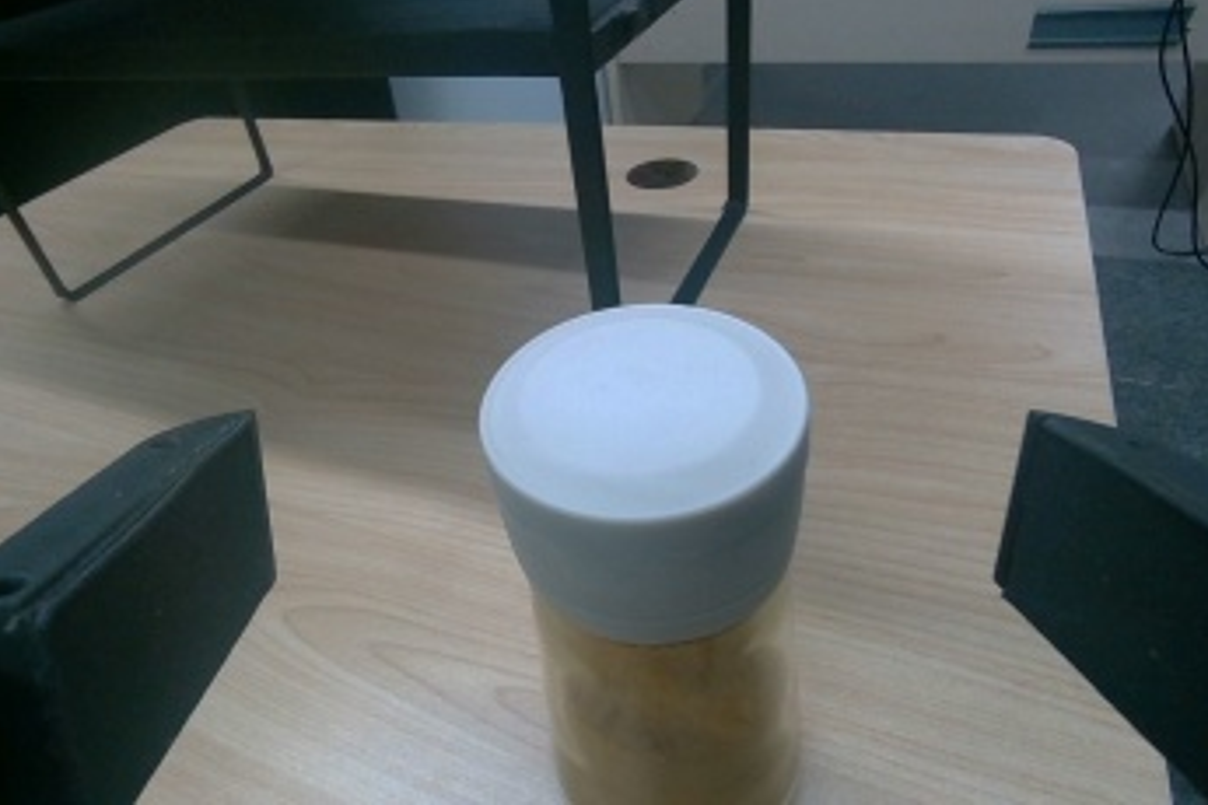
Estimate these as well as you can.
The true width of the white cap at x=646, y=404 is 6.6cm.
